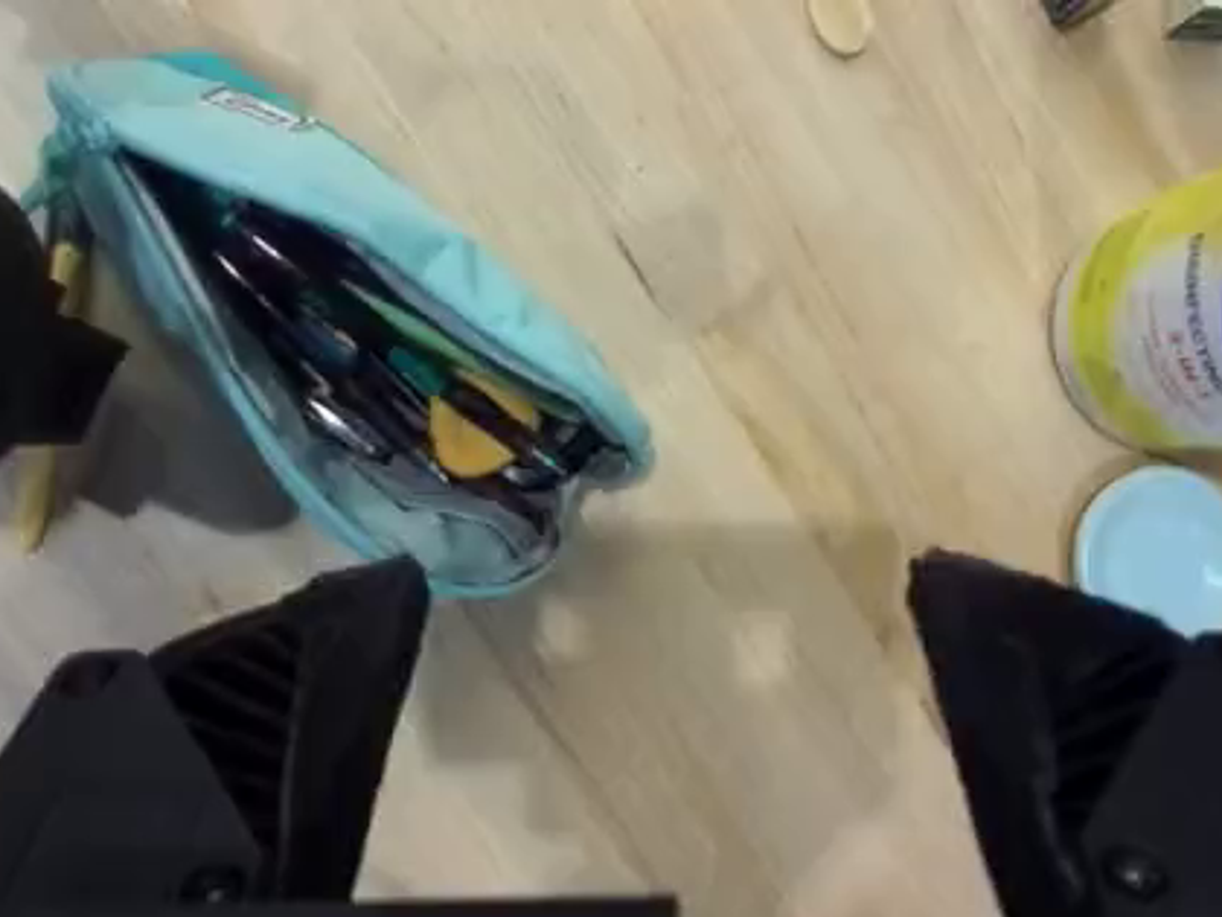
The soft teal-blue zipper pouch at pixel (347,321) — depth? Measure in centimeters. 38.0 cm
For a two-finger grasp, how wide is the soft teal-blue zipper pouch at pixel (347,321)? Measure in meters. 0.092 m
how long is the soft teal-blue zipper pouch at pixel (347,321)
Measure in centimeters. 21.8 cm
